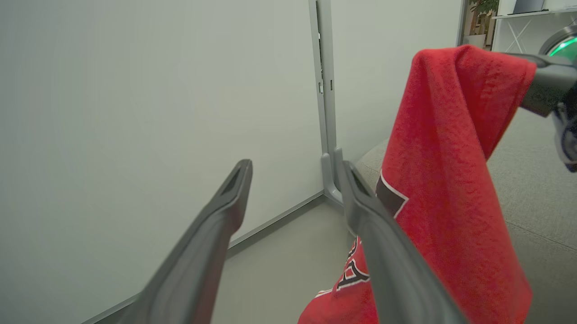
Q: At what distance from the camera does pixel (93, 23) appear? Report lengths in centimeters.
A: 38 centimeters
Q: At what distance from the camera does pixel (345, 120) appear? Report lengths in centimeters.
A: 85 centimeters
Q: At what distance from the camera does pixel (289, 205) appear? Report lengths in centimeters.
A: 84 centimeters
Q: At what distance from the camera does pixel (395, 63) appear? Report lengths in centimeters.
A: 89 centimeters
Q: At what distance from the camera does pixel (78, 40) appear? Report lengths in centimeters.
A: 38 centimeters
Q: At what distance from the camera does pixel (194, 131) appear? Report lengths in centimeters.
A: 56 centimeters
